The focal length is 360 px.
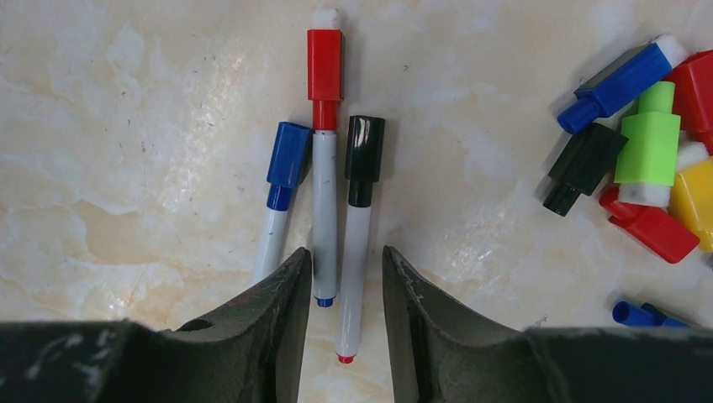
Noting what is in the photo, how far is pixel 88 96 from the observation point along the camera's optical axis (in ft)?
0.480

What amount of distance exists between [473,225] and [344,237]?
2.06 inches

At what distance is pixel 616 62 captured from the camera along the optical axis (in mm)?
123

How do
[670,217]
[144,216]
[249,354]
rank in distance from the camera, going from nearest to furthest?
1. [249,354]
2. [670,217]
3. [144,216]

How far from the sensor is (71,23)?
5.50 inches

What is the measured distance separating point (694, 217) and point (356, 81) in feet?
0.423

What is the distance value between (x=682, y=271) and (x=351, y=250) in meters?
0.132

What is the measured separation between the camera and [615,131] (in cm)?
12.2

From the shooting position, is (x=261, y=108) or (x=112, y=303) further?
(x=112, y=303)

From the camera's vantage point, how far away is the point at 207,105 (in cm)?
14.3

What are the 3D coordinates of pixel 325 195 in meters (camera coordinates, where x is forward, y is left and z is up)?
(0.139, 0.012, 0.003)

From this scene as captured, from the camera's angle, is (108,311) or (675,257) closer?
(675,257)

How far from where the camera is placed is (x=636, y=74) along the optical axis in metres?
0.115

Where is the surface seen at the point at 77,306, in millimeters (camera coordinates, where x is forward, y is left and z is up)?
(172, 134, -49)

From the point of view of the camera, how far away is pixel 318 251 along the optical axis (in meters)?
0.146

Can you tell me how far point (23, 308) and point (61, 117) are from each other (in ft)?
0.324

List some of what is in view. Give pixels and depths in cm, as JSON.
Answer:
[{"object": "red-capped pen", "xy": [324, 168], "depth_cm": 13.6}]

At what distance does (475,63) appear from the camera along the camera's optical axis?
131 mm
